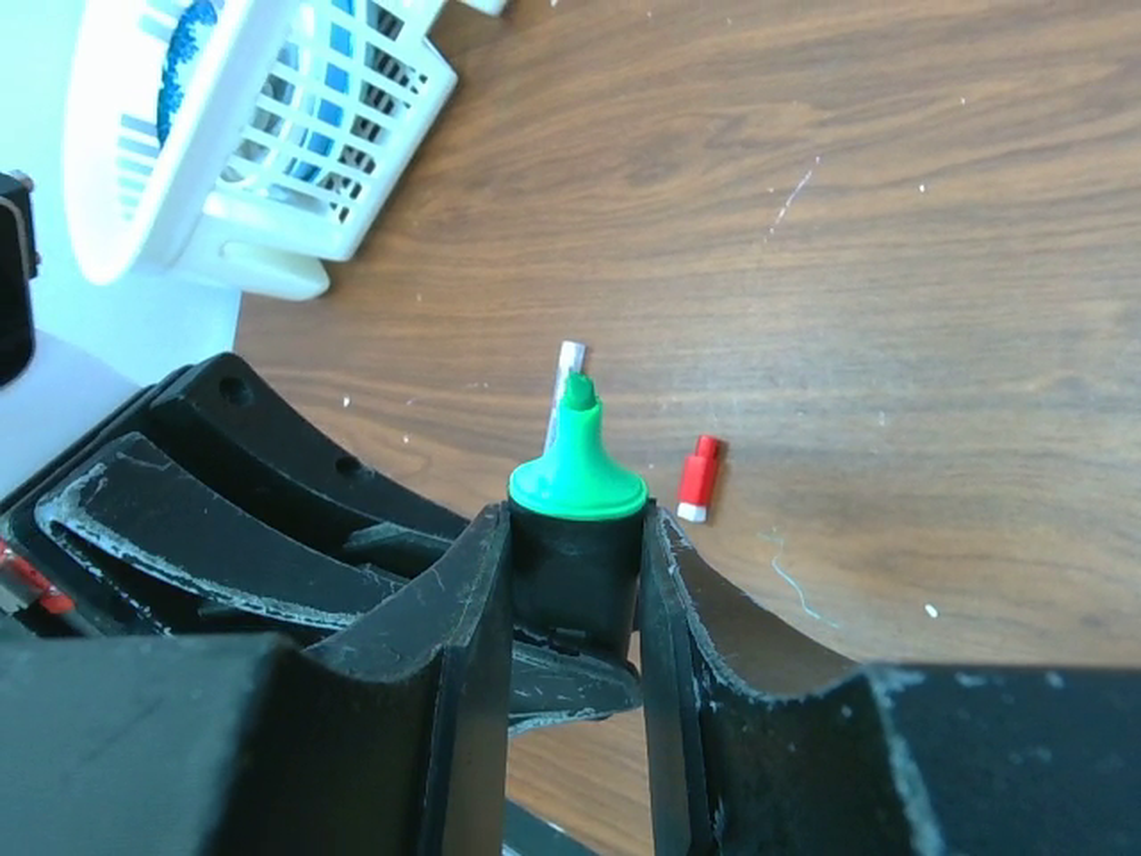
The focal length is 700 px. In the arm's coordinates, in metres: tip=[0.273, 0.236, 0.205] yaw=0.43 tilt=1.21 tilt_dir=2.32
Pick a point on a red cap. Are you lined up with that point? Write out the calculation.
Red cap: at (699, 477)
Going straight down, the gripper lands at: (877, 556)
Gap right in the image ≈ -0.073 m
Gap up in the image ≈ 0.039 m
Image right, in the arm's axes = (cos(yaw), sin(yaw)) = (cos(0.43), sin(0.43)) = (0.909, 0.417)
Image up, in the arm's axes = (-sin(yaw), cos(yaw)) = (-0.417, 0.909)
Move = gap right × image right + gap up × image up = -0.073 × (0.909, 0.417) + 0.039 × (-0.417, 0.909) = (-0.083, 0.005) m
Goal = tip + move = (0.273, 0.236) + (-0.083, 0.005) = (0.190, 0.241) m
Distance to move = √((-0.083)² + 0.005²) = 0.083 m
Lined up (within 0.02 m)? 0.083 ≥ 0.02, so no
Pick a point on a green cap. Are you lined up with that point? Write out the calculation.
Green cap: at (576, 482)
Going straight down, the gripper lands at: (877, 556)
Gap right in the image ≈ 0.014 m, after correcting for the viewing angle (in raw pixels, the point is left of the landing spot)
Gap up in the image ≈ 0.005 m
Image right, in the arm's axes = (cos(yaw), sin(yaw)) = (cos(0.43), sin(0.43)) = (0.909, 0.417)
Image up, in the arm's axes = (-sin(yaw), cos(yaw)) = (-0.417, 0.909)
Move = gap right × image right + gap up × image up = 0.014 × (0.909, 0.417) + 0.005 × (-0.417, 0.909) = (0.011, 0.010) m
Goal = tip + move = (0.273, 0.236) + (0.011, 0.010) = (0.284, 0.246) m
Distance to move = √(0.011² + 0.010²) = 0.015 m
Lined up (within 0.02 m)? 0.015 < 0.02, so yes
